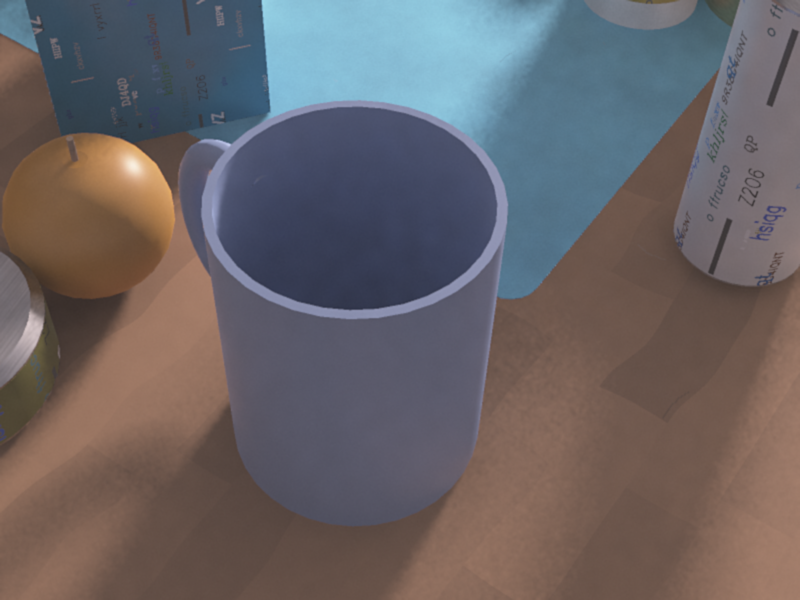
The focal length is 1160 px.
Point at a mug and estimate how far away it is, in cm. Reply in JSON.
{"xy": [351, 244], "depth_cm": 40.9}
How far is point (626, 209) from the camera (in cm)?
49.1
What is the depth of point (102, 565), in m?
0.38
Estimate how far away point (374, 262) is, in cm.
41.6
